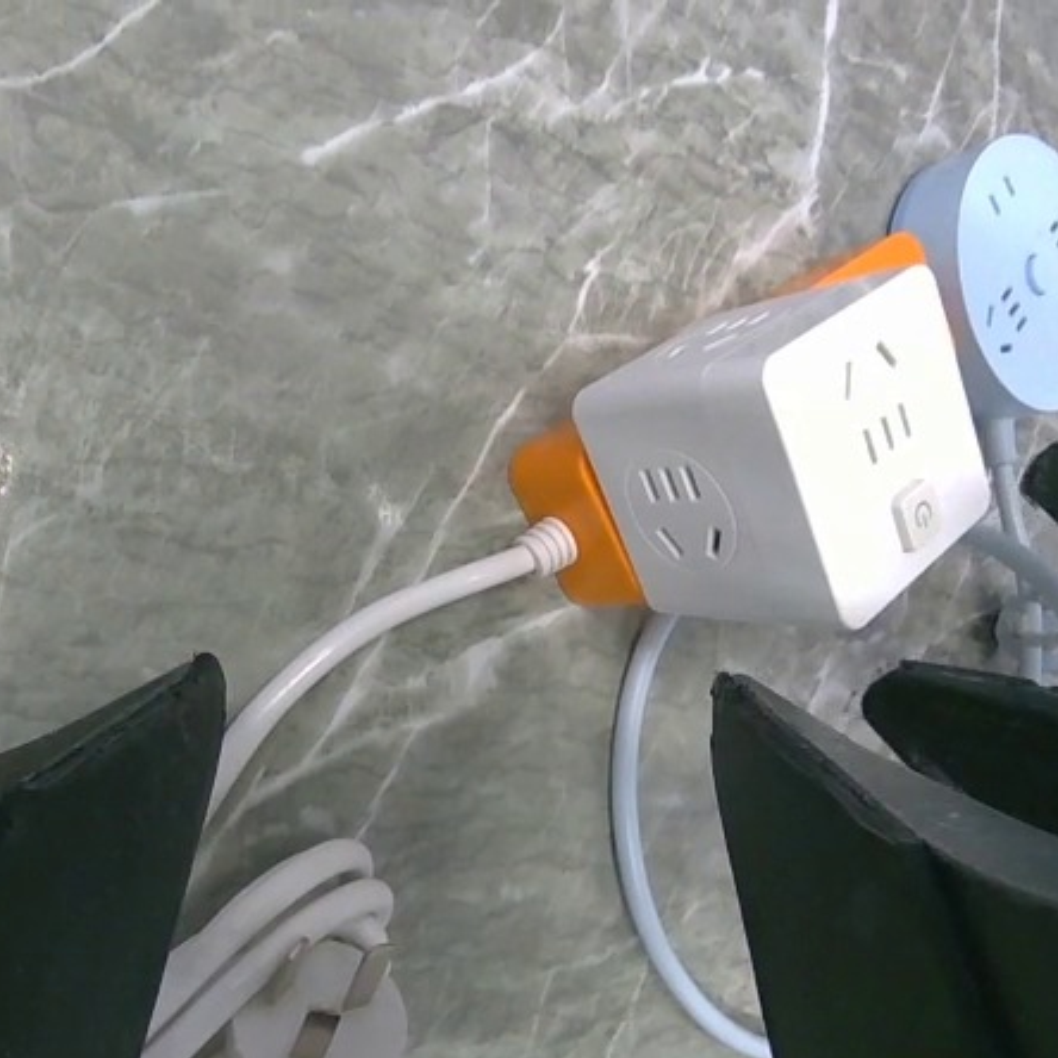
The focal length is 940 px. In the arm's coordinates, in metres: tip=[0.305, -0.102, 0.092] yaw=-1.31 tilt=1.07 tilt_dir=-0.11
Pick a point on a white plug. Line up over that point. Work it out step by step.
White plug: at (787, 458)
Going straight down, the gripper lands at: (300, 675)
Gap right in the picture ≈ 0.061 m
Gap up in the picture ≈ 0.042 m
Picture right, in the arm's axes = (cos(yaw), sin(yaw)) = (cos(-1.31), sin(-1.31)) = (0.258, -0.966)
Picture up, in the arm's axes = (-sin(yaw), cos(yaw)) = (0.966, 0.258)
Move = gap right × picture right + gap up × picture up = 0.061 × (0.258, -0.966) + 0.042 × (0.966, 0.258) = (0.056, -0.048) m
Target = tip + move = (0.305, -0.102) + (0.056, -0.048) = (0.361, -0.150) m
Distance to move = √(0.056² + (-0.048)²) = 0.074 m
Already lined up (within 0.02 m)? 0.074 ≥ 0.02, so no
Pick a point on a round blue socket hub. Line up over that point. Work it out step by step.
Round blue socket hub: at (1006, 225)
Going straight down, the gripper lands at: (300, 675)
Gap right in the picture ≈ 0.241 m
Gap up in the picture ≈ 0.156 m
Picture right, in the arm's axes = (cos(yaw), sin(yaw)) = (cos(-1.31), sin(-1.31)) = (0.258, -0.966)
Picture up, in the arm's axes = (-sin(yaw), cos(yaw)) = (0.966, 0.258)
Move = gap right × picture right + gap up × picture up = 0.241 × (0.258, -0.966) + 0.156 × (0.966, 0.258) = (0.213, -0.193) m
Target = tip + move = (0.305, -0.102) + (0.213, -0.193) = (0.518, -0.295) m
Distance to move = √(0.213² + (-0.193)²) = 0.287 m
Already lined up (within 0.02 m)? 0.287 ≥ 0.02, so no
